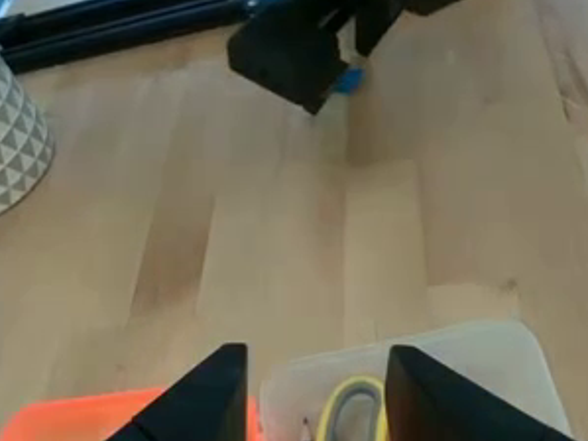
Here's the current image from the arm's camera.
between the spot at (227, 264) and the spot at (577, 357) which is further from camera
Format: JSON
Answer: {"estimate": "spot at (227, 264)"}
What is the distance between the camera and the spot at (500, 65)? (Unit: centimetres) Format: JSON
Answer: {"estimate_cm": 46.6}
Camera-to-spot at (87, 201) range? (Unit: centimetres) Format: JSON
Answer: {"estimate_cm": 49.5}
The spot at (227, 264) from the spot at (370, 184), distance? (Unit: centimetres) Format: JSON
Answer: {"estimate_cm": 10.9}
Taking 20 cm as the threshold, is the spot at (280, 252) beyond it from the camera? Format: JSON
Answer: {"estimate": true}
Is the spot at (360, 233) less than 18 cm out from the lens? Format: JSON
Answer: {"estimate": false}
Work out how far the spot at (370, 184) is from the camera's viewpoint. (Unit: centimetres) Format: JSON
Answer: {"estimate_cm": 42.7}
